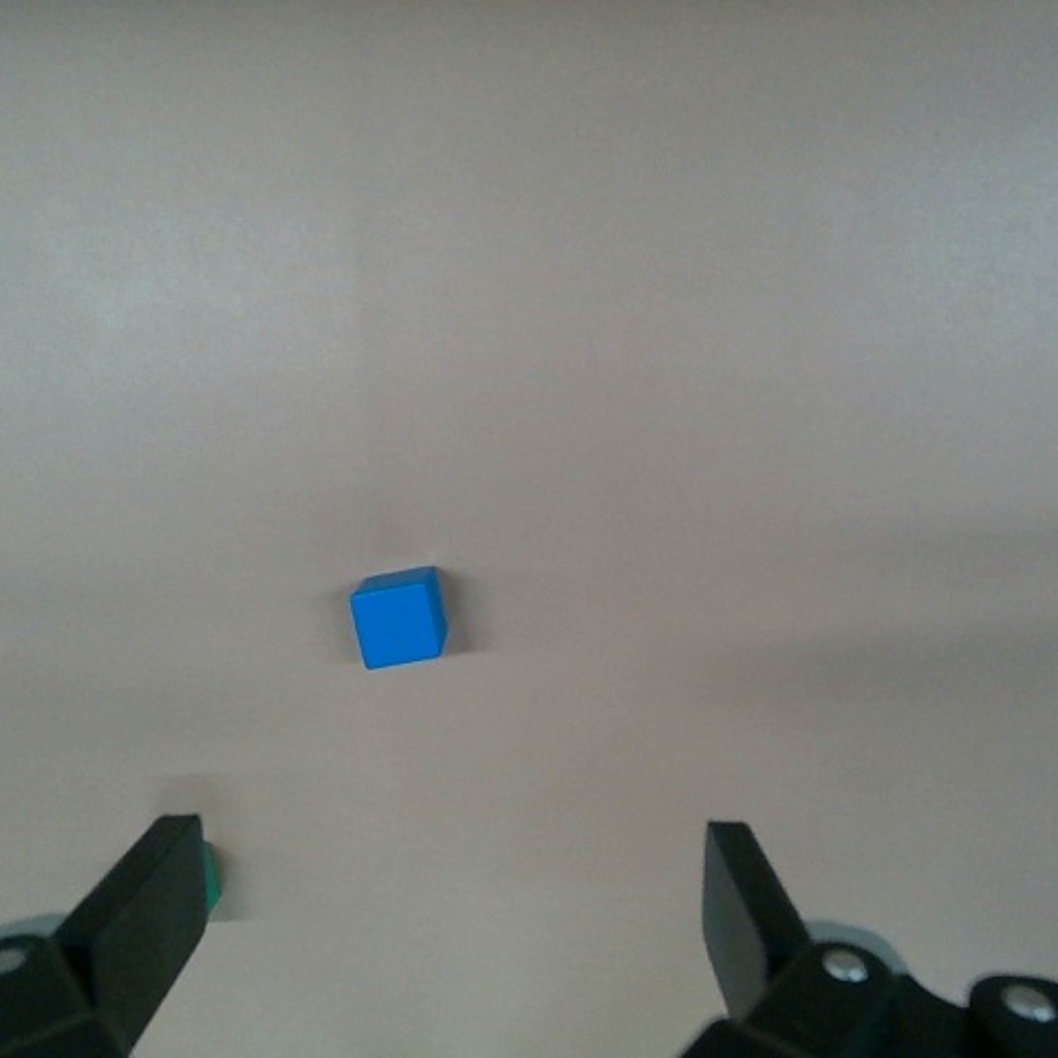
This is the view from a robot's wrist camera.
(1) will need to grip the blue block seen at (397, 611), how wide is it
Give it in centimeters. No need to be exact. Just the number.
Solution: 5
